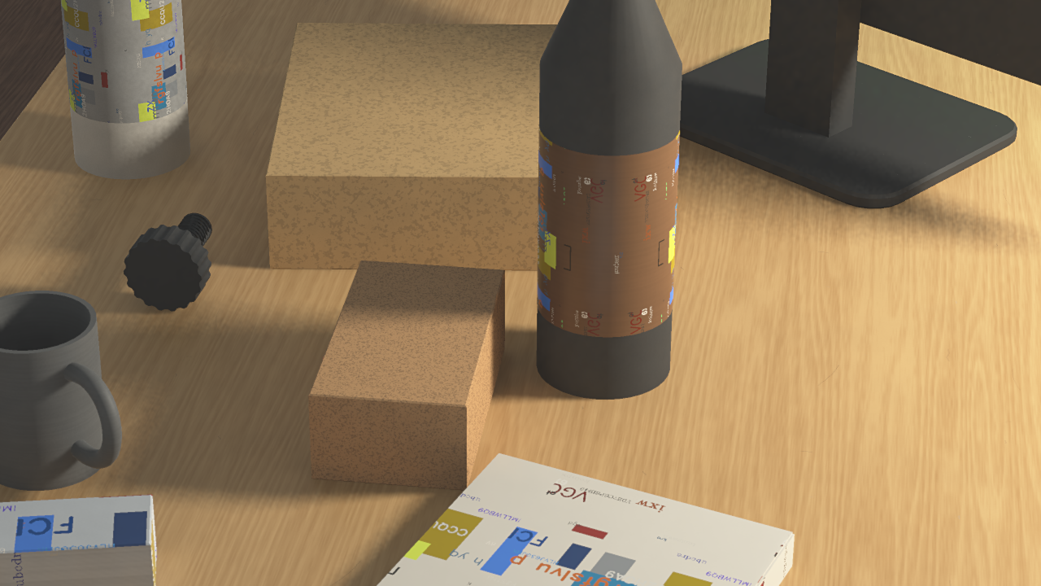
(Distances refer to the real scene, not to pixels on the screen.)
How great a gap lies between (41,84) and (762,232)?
211.7 cm

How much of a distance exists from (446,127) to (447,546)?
392 mm

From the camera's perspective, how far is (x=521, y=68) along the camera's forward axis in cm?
164.9

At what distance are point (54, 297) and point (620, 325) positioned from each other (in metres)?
0.305

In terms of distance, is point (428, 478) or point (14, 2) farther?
point (14, 2)

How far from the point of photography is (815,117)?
168.9 cm

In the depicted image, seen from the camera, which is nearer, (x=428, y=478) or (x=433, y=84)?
(x=428, y=478)

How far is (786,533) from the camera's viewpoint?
1.263m

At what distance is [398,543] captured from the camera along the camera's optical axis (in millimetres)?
1289

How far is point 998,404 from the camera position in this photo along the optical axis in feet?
4.629

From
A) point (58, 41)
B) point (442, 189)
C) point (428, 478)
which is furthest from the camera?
point (58, 41)

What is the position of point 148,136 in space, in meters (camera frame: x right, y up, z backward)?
(-0.239, 0.101, -1.638)

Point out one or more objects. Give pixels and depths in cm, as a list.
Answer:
- bolt [170,264]: 148.0 cm
- box [407,146]: 154.6 cm

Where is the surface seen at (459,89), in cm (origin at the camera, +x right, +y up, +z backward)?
(-3.9, 12.9, -161.9)

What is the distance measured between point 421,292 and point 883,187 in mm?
363

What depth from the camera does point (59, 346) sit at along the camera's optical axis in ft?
4.249

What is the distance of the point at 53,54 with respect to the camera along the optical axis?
3.615 m

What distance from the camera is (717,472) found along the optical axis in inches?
53.08
